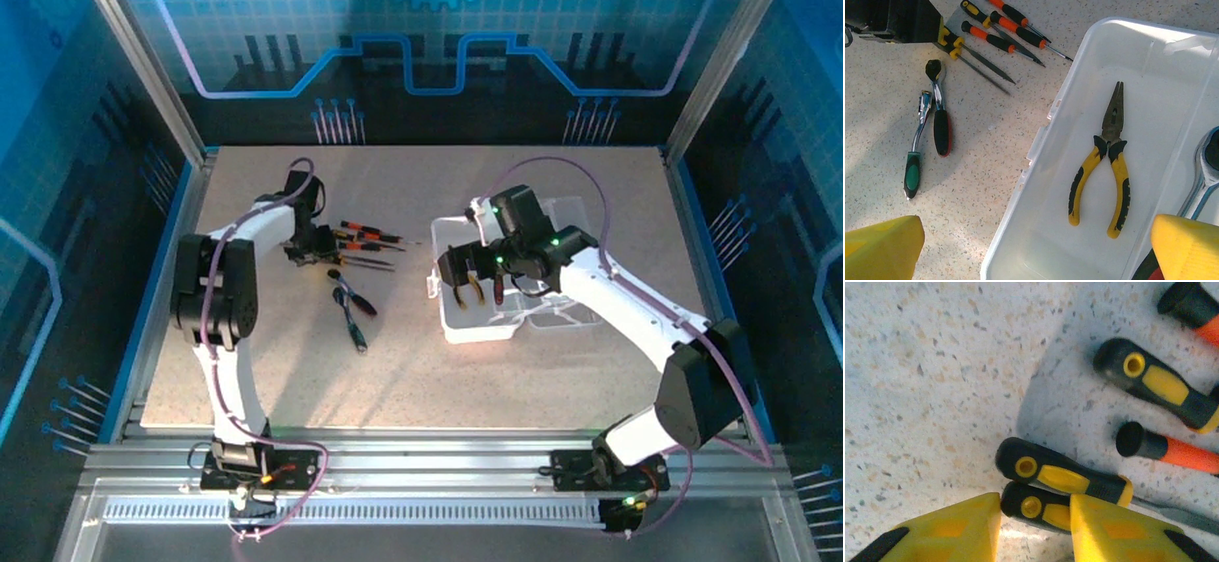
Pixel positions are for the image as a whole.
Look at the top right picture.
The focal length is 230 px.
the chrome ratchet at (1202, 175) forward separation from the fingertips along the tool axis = 0.053 m.
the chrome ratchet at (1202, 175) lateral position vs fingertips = Right 0.108 m.
